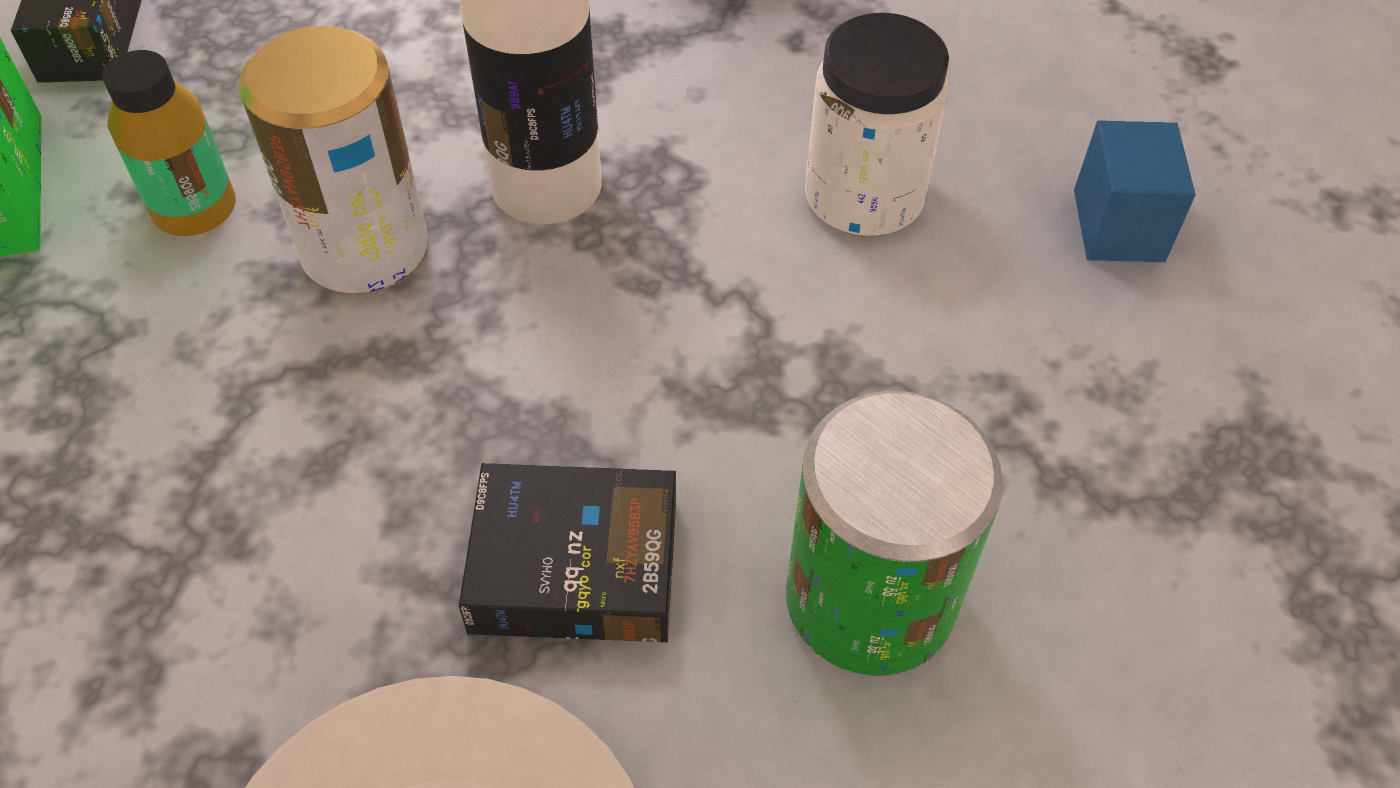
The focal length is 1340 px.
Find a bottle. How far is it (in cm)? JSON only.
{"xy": [166, 145], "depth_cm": 65.1}
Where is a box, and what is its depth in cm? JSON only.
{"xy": [570, 553], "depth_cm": 56.3}
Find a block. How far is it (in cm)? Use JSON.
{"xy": [1133, 191], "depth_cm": 65.3}
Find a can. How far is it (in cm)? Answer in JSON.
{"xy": [889, 530], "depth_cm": 47.7}
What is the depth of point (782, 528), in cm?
60.3
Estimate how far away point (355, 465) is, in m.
0.62
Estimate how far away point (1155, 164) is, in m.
0.66
